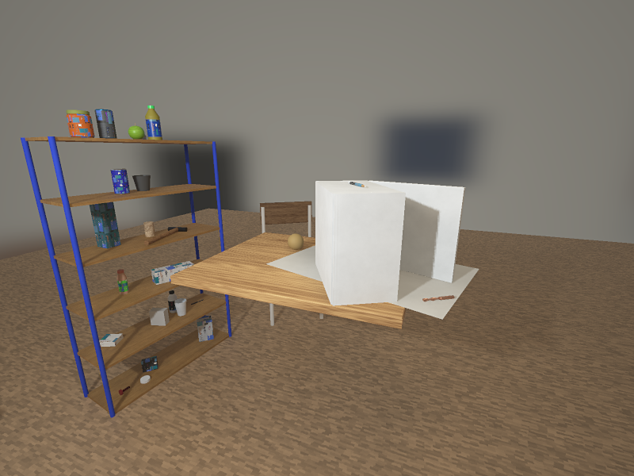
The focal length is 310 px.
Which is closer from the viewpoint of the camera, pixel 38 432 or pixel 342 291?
pixel 342 291

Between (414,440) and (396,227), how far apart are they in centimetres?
113.9

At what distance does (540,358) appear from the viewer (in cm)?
193.5

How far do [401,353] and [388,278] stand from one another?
4.507 ft

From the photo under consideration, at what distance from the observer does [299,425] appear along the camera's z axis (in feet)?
4.783

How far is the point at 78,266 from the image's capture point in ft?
4.222

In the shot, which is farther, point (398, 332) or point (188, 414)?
point (398, 332)

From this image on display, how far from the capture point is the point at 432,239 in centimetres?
95.6

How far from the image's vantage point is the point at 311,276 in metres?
1.000

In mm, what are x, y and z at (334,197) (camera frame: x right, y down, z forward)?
(42, -97, 733)

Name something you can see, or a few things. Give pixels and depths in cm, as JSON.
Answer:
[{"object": "ball", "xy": [295, 241], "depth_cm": 122.9}]

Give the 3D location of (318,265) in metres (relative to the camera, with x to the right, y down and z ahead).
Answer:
(0.007, 0.091, 1.023)

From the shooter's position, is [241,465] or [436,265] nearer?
[436,265]

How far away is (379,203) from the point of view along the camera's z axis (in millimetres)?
753

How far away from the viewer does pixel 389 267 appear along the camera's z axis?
2.637 ft

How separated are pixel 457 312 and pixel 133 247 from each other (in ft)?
7.617

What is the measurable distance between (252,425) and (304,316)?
3.320 ft

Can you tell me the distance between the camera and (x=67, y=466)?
49.96 inches
